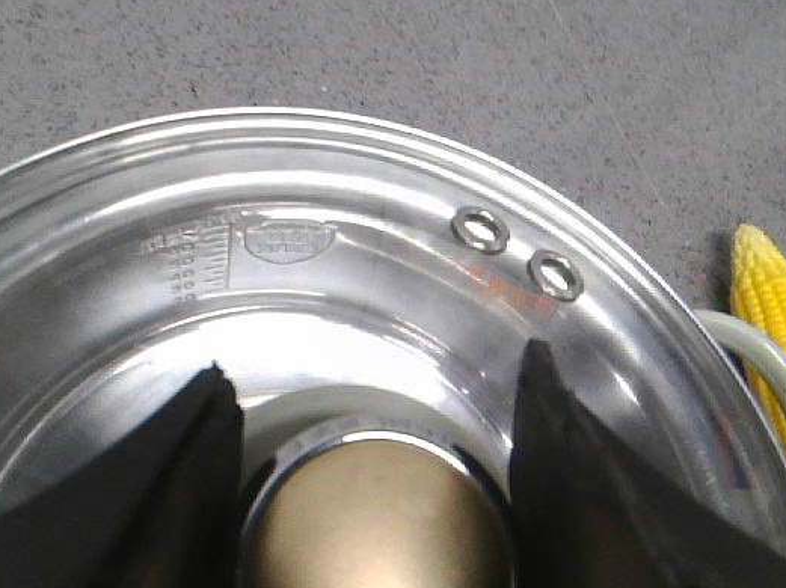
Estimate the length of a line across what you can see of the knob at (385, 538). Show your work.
Actual span ≈ 3.7 cm
Opposite edges: (240, 538), (510, 538)
Span in pixels = 510 - 240 = 270 px
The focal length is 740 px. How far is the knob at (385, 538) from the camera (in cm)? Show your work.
Depth = focal length · actual span / span in pixels = 740 · 3.7 / 270 = 10.1 cm
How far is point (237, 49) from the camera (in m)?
0.384
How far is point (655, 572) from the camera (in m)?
0.074
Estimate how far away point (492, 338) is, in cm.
23.7
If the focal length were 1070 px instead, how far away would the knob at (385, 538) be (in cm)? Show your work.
Depth = focal length · actual span / span in pixels = 1070 · 3.7 / 270 = 14.7 cm
